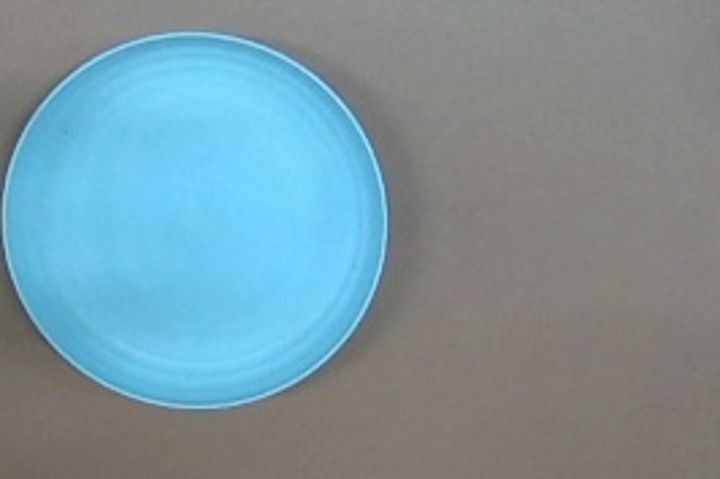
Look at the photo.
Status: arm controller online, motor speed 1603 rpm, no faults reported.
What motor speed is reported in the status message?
The reported motor speed is 1603 rpm.
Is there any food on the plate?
No, there is none.
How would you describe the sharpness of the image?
Slightly soft and low in detail.
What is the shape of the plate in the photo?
The plate is round.
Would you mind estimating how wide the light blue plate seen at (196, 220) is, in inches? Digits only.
8.1
